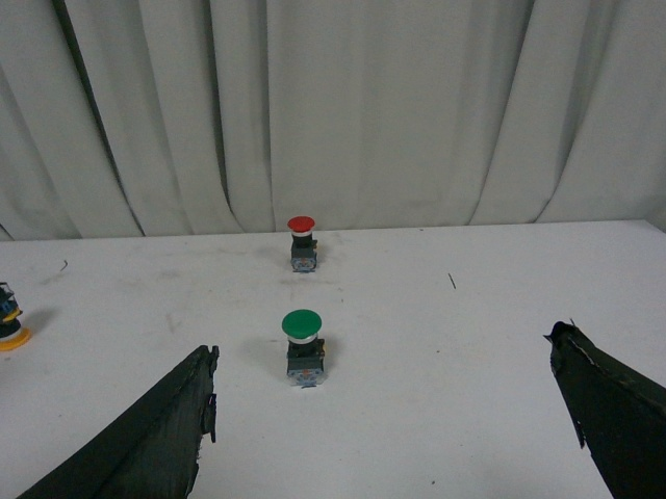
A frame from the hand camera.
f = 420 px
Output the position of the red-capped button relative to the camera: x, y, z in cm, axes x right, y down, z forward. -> (-4.9, -4.3, 58.6)
